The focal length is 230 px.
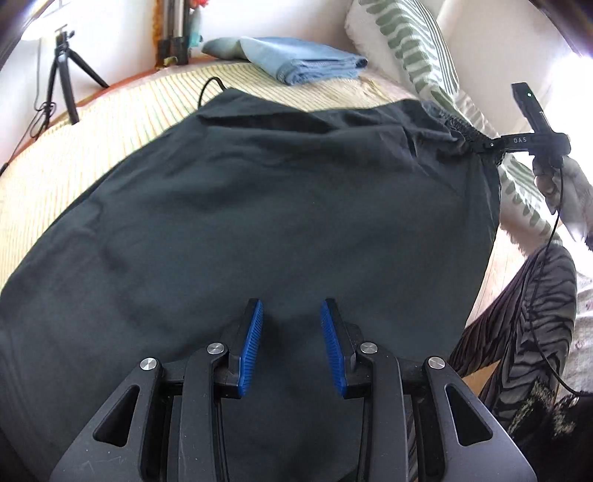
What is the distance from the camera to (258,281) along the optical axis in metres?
0.12

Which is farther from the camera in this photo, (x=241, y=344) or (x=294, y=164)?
(x=294, y=164)

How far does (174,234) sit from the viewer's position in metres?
0.13

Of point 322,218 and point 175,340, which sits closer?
point 175,340

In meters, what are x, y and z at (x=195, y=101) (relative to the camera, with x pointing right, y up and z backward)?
(-0.115, 0.166, -0.213)

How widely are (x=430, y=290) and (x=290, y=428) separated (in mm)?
127

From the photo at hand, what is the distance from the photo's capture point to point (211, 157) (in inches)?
6.21

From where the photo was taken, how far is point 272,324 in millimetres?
114

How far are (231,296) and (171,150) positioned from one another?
0.432ft

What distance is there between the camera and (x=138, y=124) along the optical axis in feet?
0.60

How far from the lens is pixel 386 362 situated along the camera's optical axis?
0.211 ft

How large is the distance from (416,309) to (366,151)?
13.1cm

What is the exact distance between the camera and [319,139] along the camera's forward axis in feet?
0.58

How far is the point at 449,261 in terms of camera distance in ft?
0.51

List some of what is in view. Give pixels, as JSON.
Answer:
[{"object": "tripod", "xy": [63, 74]}, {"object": "green-patterned white pillow", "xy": [408, 45]}, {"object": "striped bed mat", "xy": [111, 122]}]

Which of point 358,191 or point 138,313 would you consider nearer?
point 138,313

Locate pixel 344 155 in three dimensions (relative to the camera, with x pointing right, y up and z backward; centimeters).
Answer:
(4.1, 7.2, -17.5)

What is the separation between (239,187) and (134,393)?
0.13 metres
